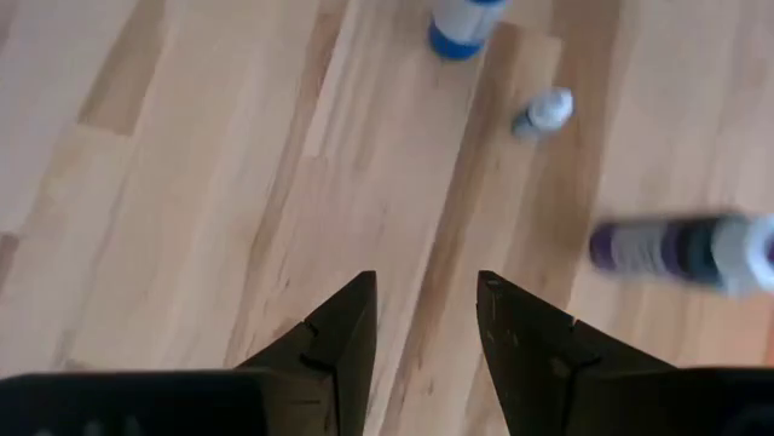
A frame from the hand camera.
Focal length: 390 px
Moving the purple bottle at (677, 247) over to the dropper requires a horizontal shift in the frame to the left.
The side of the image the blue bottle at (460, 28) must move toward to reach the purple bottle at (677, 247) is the right.
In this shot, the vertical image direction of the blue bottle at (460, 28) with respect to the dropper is up.
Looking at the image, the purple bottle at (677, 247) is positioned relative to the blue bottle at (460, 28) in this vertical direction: down.
